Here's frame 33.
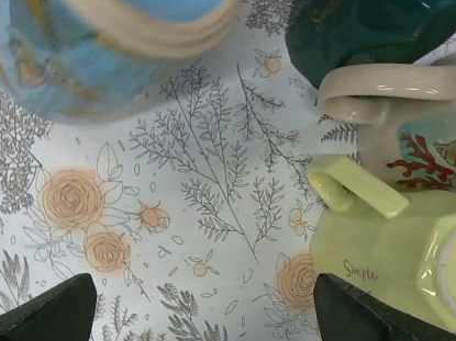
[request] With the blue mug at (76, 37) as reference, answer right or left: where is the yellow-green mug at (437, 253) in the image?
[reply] right
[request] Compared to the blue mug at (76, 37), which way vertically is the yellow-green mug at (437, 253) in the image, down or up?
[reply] down
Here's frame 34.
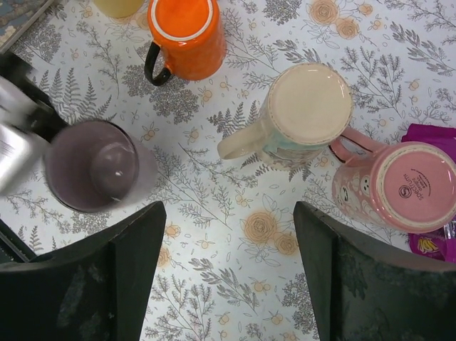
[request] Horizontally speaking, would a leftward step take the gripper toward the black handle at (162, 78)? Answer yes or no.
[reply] Yes
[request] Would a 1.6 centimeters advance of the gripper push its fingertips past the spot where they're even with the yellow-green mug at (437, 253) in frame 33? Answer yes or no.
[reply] No
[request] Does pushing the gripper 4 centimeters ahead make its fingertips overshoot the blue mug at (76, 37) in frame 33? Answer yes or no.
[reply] No
